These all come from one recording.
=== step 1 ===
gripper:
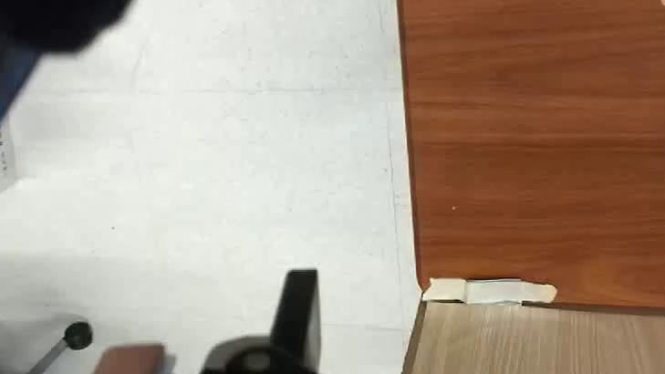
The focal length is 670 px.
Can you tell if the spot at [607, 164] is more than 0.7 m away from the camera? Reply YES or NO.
NO
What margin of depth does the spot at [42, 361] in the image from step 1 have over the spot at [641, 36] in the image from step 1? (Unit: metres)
1.51 m
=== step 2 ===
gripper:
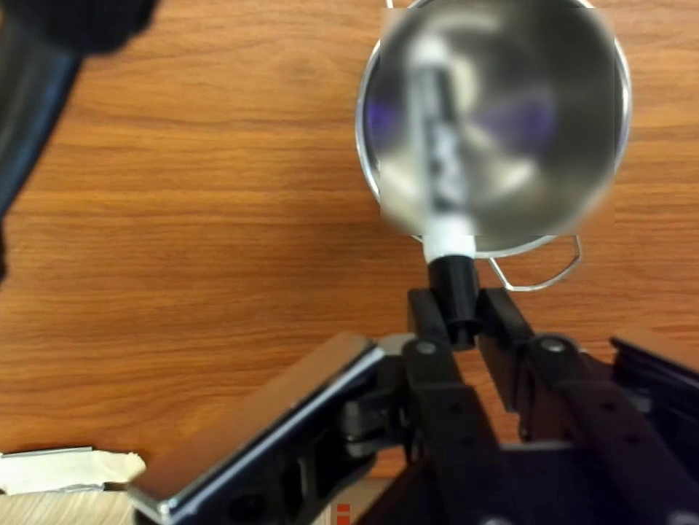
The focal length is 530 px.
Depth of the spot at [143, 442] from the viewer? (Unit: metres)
0.31 m
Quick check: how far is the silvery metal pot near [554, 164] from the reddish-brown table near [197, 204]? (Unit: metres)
0.17 m
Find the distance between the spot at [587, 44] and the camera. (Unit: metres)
0.19 m
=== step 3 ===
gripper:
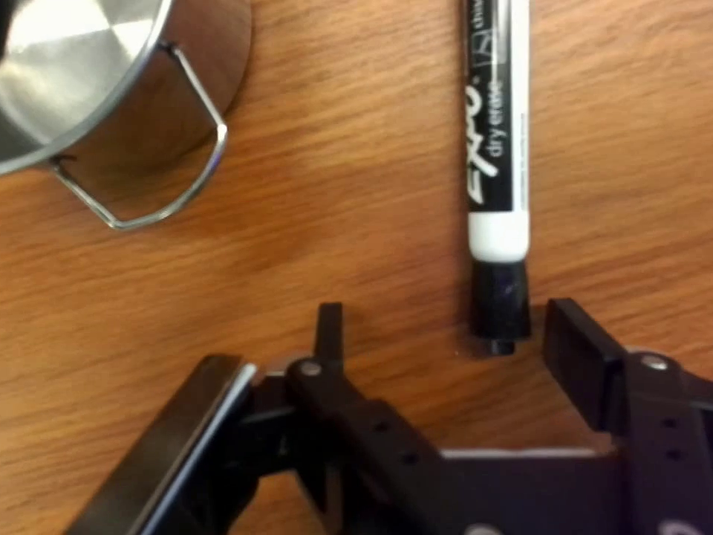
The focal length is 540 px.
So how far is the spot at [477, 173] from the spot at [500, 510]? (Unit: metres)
0.11 m
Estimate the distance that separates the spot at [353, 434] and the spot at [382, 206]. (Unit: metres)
0.10 m
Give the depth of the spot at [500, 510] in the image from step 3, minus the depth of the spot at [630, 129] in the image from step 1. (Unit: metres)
-0.44 m
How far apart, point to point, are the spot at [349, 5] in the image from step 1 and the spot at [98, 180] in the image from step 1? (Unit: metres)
0.80 m
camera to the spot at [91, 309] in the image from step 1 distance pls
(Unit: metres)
1.95 m
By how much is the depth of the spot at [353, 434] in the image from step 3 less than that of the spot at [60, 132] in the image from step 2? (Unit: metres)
0.18 m
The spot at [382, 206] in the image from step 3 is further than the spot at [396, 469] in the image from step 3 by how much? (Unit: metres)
0.09 m
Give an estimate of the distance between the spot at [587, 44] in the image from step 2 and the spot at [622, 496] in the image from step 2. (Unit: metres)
0.16 m
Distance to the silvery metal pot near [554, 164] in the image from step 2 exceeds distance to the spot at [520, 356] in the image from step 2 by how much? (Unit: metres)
0.08 m
